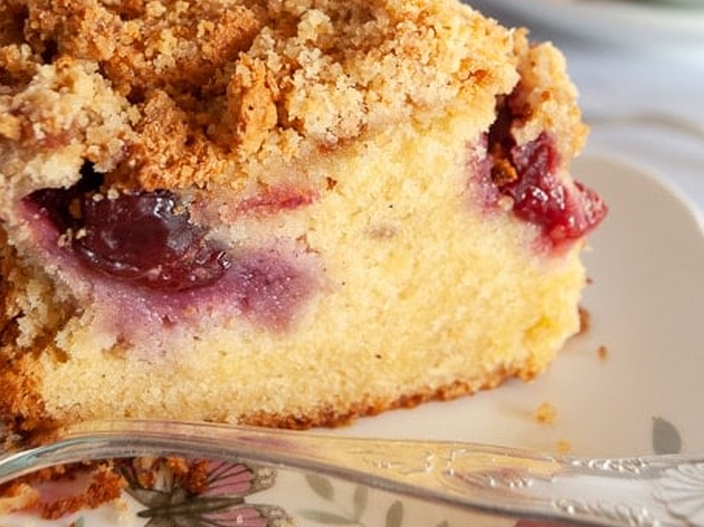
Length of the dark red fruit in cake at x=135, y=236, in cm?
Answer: 2.9 centimeters
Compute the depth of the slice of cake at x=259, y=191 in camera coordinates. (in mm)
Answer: 304 millimeters
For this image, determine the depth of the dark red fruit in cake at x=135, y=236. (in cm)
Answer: 30.0 centimeters
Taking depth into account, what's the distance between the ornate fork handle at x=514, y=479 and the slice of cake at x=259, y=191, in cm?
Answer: 5.6 centimeters
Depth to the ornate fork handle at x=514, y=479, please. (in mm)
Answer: 276 millimeters
